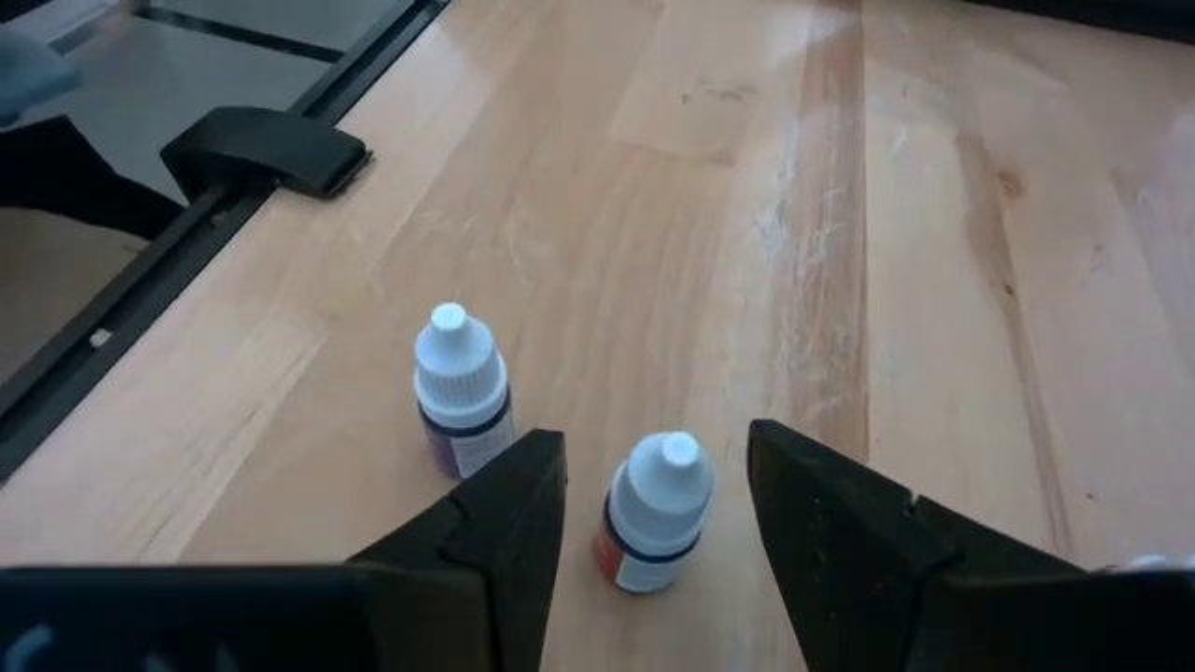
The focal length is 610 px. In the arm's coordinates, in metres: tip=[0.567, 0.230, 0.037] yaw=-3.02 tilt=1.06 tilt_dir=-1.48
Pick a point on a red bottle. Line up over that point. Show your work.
Red bottle: at (654, 512)
Going straight down, the gripper lands at: (641, 518)
Gap right in the picture ~ -0.002 m
Gap up in the picture ~ -0.015 m
Picture right, in the arm's axes = (cos(yaw), sin(yaw)) = (cos(-3.02), sin(-3.02)) = (-0.993, -0.121)
Picture up, in the arm's axes = (-sin(yaw), cos(yaw)) = (0.121, -0.993)
Move = gap right * picture right + gap up * picture up = -0.002 * (-0.993, -0.121) + (-0.015) * (0.121, -0.993) = (0.000, 0.015) m
Goal = tip + move = (0.567, 0.230) + (0.000, 0.015) = (0.567, 0.245) m
Length of the move = sqrt(0.000**2 + 0.015**2) = 0.015 m
Lined up already (within 0.02 m)? 0.015 < 0.02, so yes
